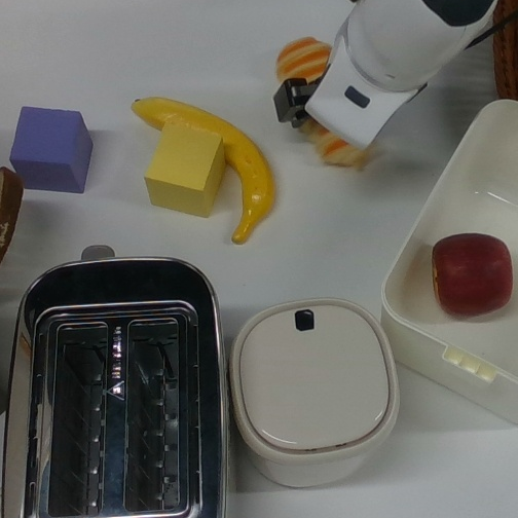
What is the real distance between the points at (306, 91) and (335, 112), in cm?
10.9
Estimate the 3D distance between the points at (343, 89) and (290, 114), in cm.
14.3
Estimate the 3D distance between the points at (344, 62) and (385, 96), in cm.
4.4
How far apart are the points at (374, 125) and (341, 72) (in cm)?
5.2
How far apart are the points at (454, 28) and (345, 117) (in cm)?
14.4
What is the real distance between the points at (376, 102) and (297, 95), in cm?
11.8
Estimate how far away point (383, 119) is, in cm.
76.6
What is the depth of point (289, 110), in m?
0.877
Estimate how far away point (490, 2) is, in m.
0.647
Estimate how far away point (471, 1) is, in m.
0.639
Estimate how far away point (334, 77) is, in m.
0.758
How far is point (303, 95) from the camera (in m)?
0.861
